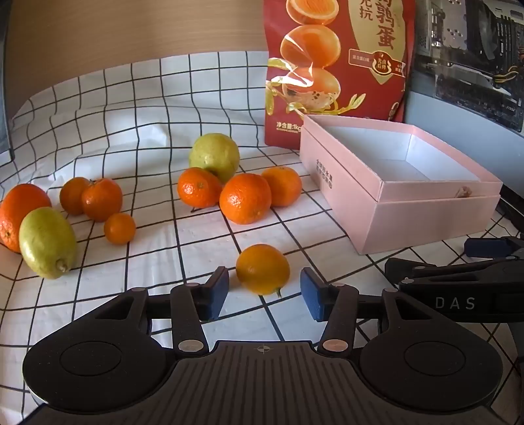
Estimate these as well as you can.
Is it correct to say that the small orange @ <262, 268> sits nearer to the camera than the green-yellow lemon @ <215, 157>? yes
Using the usual image convention with the origin at the top-left corner, which has a smaller row index: the small orange @ <262, 268> or the green-yellow lemon @ <215, 157>? the green-yellow lemon
Would someone who claims the checked cloth @ <147, 108> lies left of the image centre be mistaken? no
